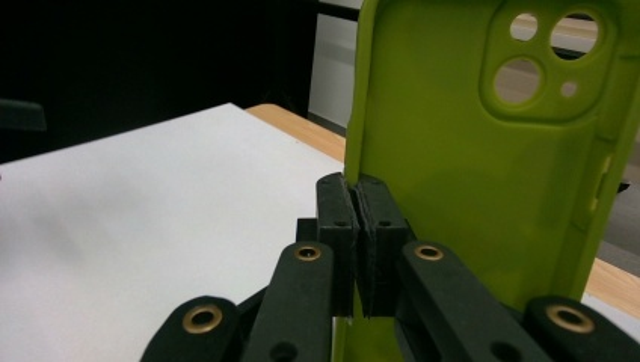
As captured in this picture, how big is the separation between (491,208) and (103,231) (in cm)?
36.8

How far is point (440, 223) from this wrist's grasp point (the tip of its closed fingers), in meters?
0.048

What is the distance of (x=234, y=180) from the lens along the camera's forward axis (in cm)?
43.6

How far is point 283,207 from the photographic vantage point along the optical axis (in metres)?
0.397

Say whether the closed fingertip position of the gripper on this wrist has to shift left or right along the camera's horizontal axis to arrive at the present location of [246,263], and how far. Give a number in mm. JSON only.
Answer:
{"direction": "left", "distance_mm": 80}

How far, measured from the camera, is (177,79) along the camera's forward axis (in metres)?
1.320

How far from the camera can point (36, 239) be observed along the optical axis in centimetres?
32.9

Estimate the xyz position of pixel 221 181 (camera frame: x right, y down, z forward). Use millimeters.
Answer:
(-129, 2, 430)

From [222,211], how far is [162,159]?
0.152 m

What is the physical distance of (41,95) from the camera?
3.373 feet

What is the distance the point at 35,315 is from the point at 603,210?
1.219 ft

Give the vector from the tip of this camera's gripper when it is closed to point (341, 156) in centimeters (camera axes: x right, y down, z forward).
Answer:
(2.9, -4.7, 43.3)

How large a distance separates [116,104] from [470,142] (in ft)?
4.495

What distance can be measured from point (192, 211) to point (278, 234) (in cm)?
10.7

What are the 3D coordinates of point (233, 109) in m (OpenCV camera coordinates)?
(-0.162, -0.134, 0.617)

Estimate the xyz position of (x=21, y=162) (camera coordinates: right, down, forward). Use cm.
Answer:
(-39.4, -2.4, 43.1)

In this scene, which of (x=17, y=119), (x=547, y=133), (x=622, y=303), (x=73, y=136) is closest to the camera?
(x=547, y=133)

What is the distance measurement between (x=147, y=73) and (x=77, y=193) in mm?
1005

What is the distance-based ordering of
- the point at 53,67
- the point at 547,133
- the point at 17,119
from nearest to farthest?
the point at 547,133 < the point at 17,119 < the point at 53,67

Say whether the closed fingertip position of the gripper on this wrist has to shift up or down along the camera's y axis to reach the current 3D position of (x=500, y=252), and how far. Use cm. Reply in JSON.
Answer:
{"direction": "down", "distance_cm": 2.4}

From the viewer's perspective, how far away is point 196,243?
1.112 ft

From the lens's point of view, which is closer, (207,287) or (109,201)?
(207,287)

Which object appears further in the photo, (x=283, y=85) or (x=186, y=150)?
(x=283, y=85)

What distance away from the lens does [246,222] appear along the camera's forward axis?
37.1cm

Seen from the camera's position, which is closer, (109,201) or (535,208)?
(535,208)

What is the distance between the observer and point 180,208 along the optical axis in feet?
1.253

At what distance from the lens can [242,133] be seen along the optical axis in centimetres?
54.3
